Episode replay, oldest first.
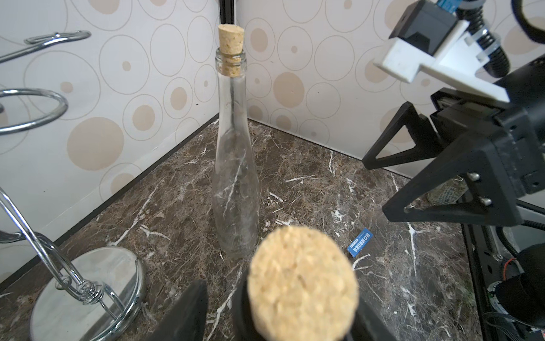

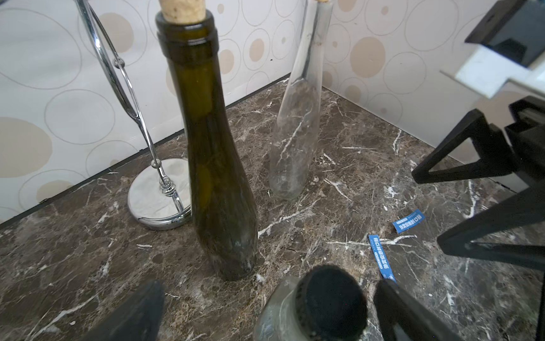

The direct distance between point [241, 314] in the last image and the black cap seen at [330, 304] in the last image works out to 277 mm.
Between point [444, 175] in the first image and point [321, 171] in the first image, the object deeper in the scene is point [321, 171] in the first image.
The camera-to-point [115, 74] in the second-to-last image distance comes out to 407 mm.
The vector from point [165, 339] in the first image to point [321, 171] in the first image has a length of 534 mm.
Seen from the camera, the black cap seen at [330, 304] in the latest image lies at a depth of 86 mm.
